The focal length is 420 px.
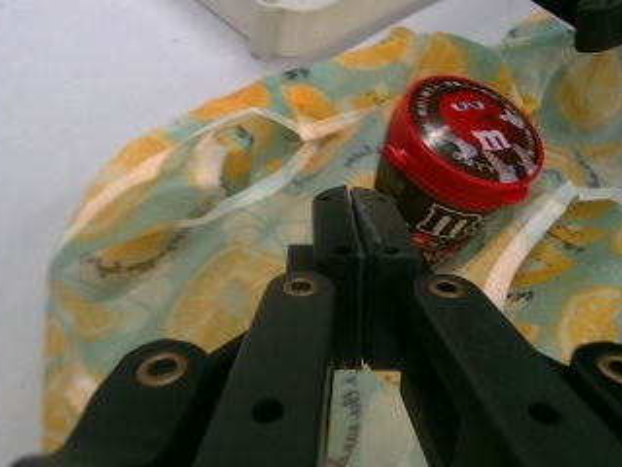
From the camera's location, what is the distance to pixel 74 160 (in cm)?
21.0

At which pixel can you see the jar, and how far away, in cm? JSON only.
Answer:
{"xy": [463, 137], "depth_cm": 16.4}

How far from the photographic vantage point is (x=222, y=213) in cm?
16.9

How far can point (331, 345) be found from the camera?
0.209 ft

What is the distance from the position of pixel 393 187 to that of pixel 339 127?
4.6cm

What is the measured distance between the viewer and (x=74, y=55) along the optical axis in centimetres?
24.9

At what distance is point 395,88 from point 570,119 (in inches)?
4.60

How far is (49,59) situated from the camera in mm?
242

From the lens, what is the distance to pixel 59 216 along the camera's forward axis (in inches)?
7.56

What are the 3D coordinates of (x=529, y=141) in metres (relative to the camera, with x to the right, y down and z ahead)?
(0.092, -0.039, 0.174)

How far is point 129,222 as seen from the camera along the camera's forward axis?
5.97 inches

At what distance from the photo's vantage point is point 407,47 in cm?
22.7

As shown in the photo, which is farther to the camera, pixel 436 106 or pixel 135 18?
pixel 135 18

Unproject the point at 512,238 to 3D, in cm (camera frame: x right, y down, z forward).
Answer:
(8.0, 0.2, 16.6)

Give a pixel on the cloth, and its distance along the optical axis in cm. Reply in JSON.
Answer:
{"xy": [201, 292], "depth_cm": 14.8}

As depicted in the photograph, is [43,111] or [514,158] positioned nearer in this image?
[514,158]

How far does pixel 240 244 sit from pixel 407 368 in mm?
91

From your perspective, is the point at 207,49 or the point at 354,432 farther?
the point at 207,49

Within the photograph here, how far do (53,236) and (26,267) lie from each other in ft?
0.056
